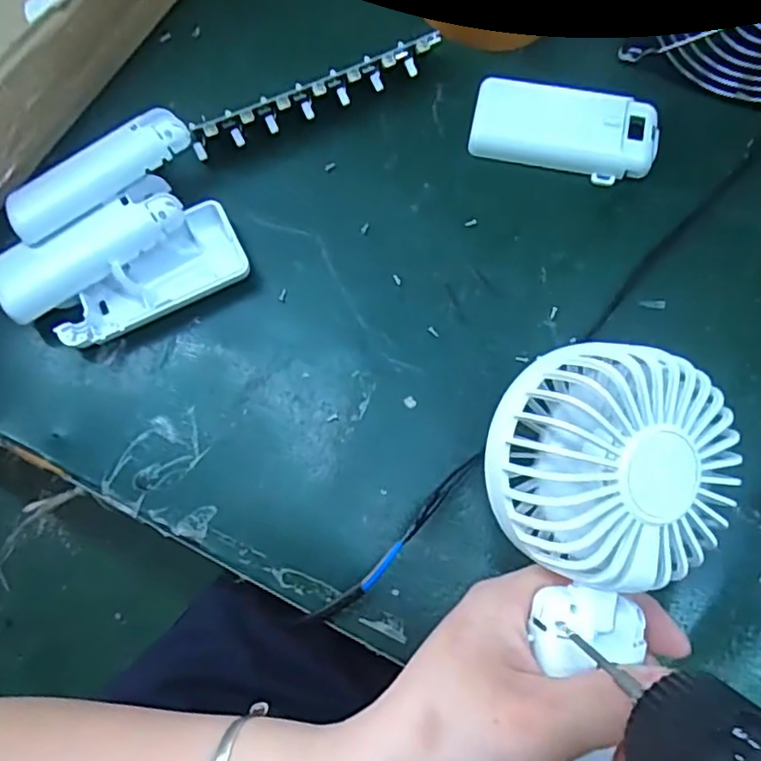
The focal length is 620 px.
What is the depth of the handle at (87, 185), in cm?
30.5
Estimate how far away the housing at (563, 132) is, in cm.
32.6
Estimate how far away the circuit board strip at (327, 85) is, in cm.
32.7
